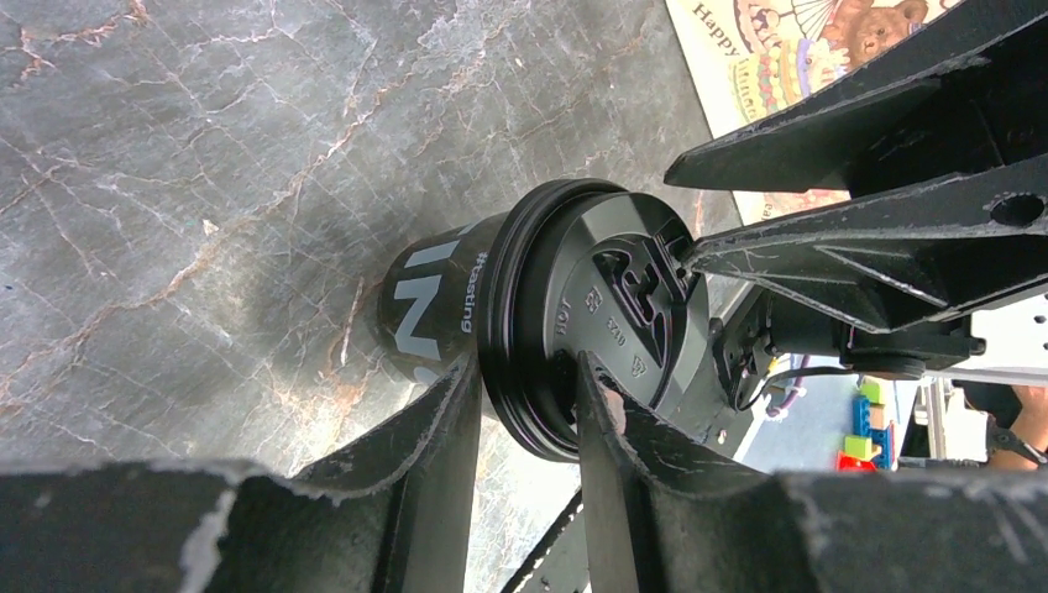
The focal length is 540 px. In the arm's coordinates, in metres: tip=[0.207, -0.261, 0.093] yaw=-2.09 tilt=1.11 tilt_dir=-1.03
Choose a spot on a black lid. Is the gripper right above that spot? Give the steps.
Black lid: pixel (587, 289)
Where the gripper would land: (408, 352)
Gap right in the picture ≈ 0.010 m
Gap up in the picture ≈ 0.021 m
Picture right, in the arm's axes = (cos(yaw), sin(yaw)) = (cos(-2.09), sin(-2.09)) = (-0.496, -0.868)
Picture up, in the arm's axes = (-sin(yaw), cos(yaw)) = (0.868, -0.496)
Move = gap right × picture right + gap up × picture up = 0.010 × (-0.496, -0.868) + 0.021 × (0.868, -0.496) = (0.013, -0.019) m
New position = tip + move = (0.207, -0.261) + (0.013, -0.019) = (0.220, -0.280) m
Distance to move = √(0.013² + (-0.019)²) = 0.023 m
Lined up (within 0.02 m)? 0.023 ≥ 0.02, so no
